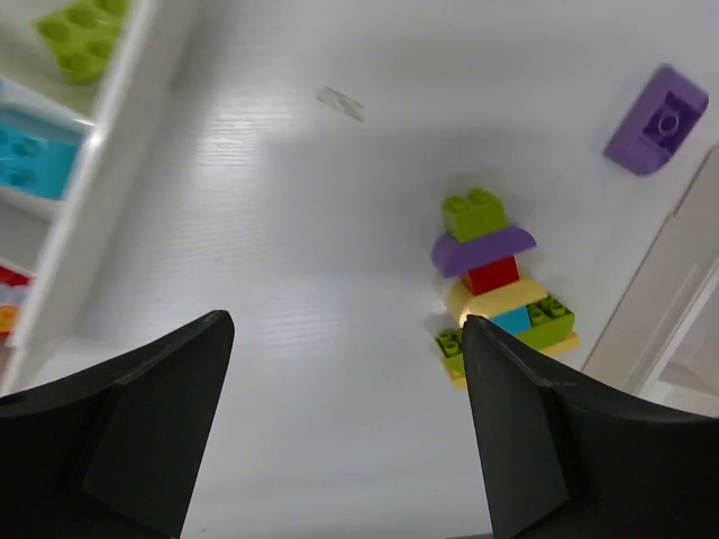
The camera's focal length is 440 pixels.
Q: Is the gripper located right or left of the purple brick at column 453, row 257 in the camera view?
A: left
Q: Judging by the camera view, is the red lego at column 492, row 275 within 4.8 inches of the gripper's fingertips, straight-line? Answer yes or no.
A: no
Q: jaws left of the lime brick at column 551, row 319? Answer yes or no.
A: yes
Q: Would translating the gripper in the image's +x direction increase its horizontal distance from the lime green lego at column 475, row 216? Answer yes or no.
A: no
